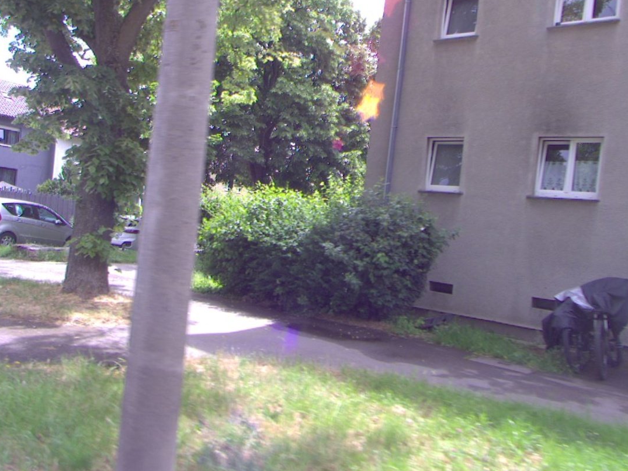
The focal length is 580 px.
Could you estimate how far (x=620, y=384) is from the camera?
7121 millimetres

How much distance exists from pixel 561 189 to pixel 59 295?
8.02 meters

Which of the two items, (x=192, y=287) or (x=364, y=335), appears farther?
(x=364, y=335)

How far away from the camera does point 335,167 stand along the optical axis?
22421mm

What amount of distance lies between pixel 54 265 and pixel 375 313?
852 centimetres

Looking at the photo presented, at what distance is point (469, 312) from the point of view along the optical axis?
1031cm

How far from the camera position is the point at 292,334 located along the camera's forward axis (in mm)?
7850

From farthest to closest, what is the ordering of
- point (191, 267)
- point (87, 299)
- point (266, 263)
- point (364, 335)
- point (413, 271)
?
point (266, 263) > point (413, 271) > point (364, 335) > point (87, 299) > point (191, 267)

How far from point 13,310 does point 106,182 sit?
1.91m

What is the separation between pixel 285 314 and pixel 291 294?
0.33 meters

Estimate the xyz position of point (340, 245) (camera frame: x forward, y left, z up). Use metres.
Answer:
(9.10, -0.40, -0.16)

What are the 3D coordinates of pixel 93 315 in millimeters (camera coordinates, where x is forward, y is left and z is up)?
(6801, 2623, -914)

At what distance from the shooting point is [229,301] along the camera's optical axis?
1069 cm

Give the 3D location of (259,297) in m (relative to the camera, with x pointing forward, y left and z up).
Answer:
(10.53, 1.01, -1.08)

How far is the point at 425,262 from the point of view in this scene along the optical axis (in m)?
9.03

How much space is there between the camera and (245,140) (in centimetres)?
2469

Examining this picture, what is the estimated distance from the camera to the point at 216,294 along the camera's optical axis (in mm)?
11464

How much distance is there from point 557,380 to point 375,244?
3.09 m

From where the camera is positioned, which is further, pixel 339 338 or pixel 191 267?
pixel 339 338

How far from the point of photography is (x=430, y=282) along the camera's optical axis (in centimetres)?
1083

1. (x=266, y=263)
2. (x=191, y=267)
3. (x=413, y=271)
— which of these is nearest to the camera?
(x=191, y=267)

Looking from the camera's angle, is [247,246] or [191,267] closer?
[191,267]

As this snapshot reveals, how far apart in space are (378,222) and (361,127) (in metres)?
19.6
